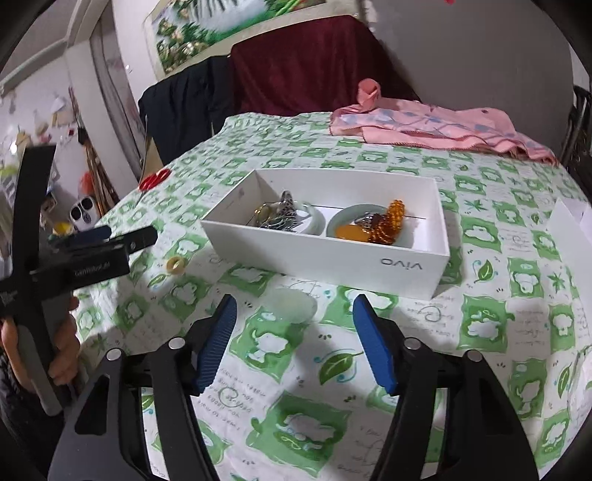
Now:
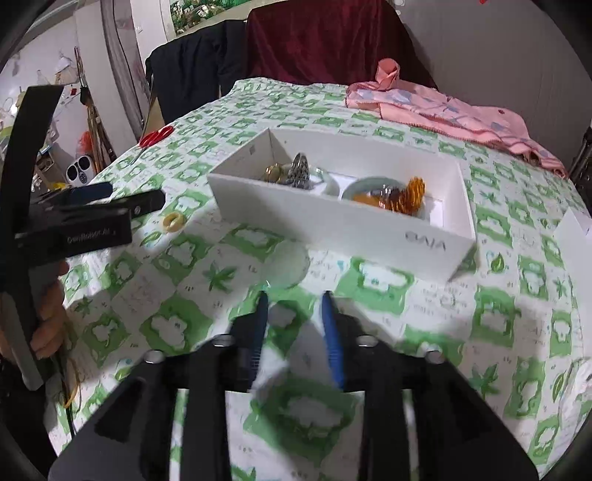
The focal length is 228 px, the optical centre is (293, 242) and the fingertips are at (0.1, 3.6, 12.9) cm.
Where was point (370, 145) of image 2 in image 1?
[350, 175]
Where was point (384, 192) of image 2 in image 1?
[366, 219]
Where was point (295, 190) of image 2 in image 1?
[282, 231]
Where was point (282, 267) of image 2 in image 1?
[274, 301]
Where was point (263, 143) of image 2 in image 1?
[251, 185]
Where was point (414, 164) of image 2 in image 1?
[395, 188]
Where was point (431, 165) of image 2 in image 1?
[411, 186]
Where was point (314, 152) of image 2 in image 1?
[299, 189]
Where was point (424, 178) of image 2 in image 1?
[404, 200]
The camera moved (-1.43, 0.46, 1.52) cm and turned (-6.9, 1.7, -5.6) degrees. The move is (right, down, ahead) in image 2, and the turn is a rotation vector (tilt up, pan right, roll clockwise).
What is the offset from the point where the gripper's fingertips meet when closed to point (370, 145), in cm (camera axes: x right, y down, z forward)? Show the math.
Same point in image 1: (350, 175)
Lens distortion: too large to triangulate
Depth ≈ 17.6 cm
Right of the camera ≈ 6.6 cm
Down from the camera ≈ -8.4 cm
Offset = (right, down, depth) − fingertips = (6.6, -8.4, 17.6) − (0.1, 3.6, 12.9) = (6.5, -12.0, 4.7) cm
If I closed now, would that point be between the fingertips? no
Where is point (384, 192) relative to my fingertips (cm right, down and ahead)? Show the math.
Same point in image 1: (366, 219)
Lens distortion: too large to triangulate
Depth ≈ 17.6 cm
Right of the camera ≈ 7.6 cm
Down from the camera ≈ -4.2 cm
Offset = (right, down, depth) − fingertips = (7.6, -4.2, 17.6) − (0.1, 3.6, 12.9) = (7.5, -7.8, 4.7) cm
If I closed now, would that point be between the fingertips? no
